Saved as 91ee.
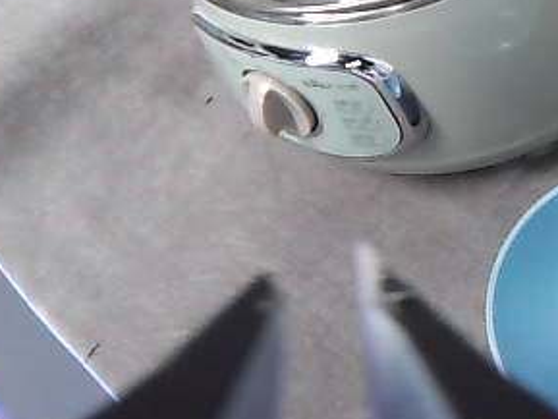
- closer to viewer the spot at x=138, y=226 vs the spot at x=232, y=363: the spot at x=232, y=363
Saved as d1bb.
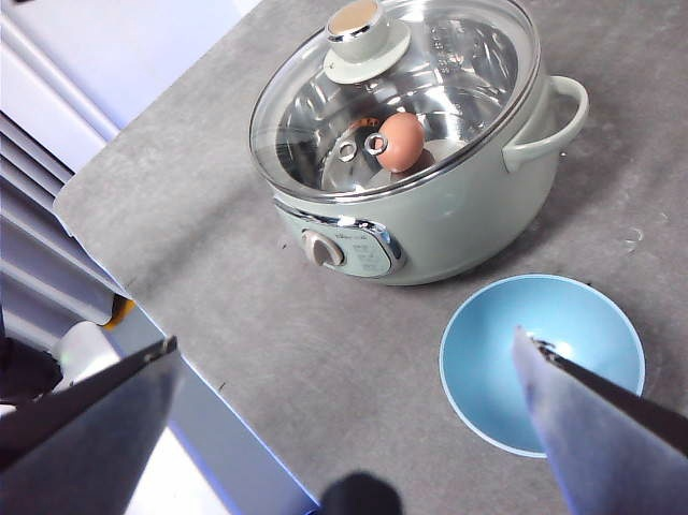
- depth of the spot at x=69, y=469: 0.08 m
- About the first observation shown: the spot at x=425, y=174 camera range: 0.44 m
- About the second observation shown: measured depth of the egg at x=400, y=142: 0.41 m
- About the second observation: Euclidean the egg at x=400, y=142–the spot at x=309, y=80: 0.11 m
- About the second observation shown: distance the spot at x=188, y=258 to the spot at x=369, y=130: 0.26 m
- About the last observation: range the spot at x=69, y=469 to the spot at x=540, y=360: 0.10 m
